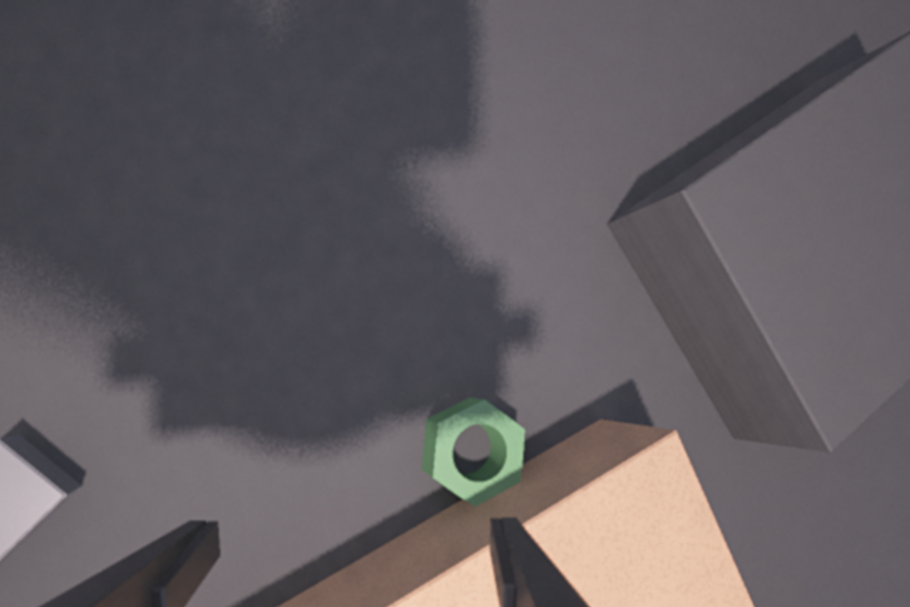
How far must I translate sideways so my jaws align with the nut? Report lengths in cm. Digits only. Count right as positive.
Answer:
4.0
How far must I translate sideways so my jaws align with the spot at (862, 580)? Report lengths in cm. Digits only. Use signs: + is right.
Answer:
21.1
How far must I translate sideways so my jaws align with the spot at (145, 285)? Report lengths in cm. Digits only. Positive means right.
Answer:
-7.8
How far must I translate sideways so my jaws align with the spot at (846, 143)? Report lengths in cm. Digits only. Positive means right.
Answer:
16.9
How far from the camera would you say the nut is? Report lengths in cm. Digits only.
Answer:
21.5
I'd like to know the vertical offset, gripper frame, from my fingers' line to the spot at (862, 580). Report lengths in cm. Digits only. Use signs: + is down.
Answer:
8.8
